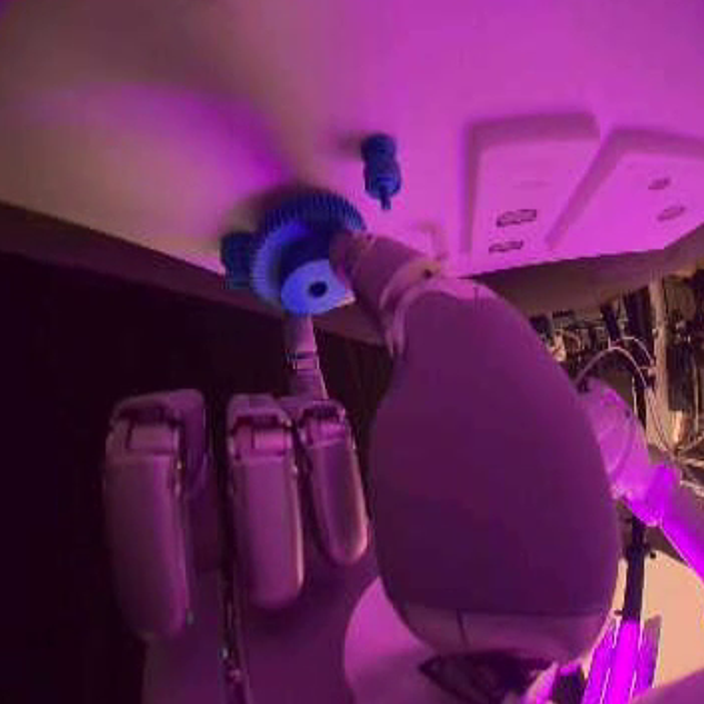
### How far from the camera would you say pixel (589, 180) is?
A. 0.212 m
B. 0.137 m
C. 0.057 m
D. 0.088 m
D. 0.088 m

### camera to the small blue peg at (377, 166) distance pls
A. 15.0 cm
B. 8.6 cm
B. 8.6 cm

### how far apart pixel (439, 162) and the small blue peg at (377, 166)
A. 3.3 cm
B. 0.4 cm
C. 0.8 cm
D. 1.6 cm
A. 3.3 cm

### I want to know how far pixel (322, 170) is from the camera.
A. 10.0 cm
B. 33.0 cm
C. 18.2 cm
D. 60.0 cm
A. 10.0 cm

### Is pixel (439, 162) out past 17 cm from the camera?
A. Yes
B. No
B. No

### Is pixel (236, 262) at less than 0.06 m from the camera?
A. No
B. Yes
A. No

